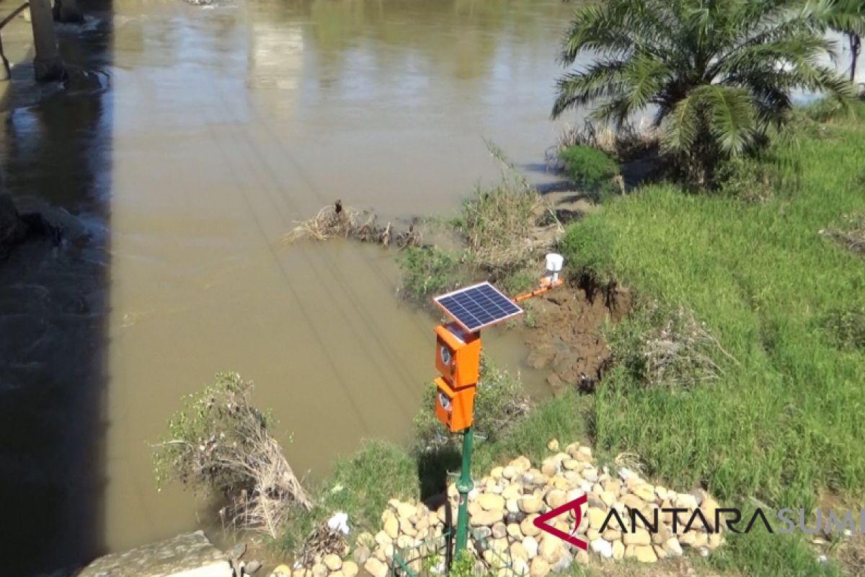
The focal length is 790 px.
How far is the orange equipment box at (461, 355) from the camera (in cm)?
402.3
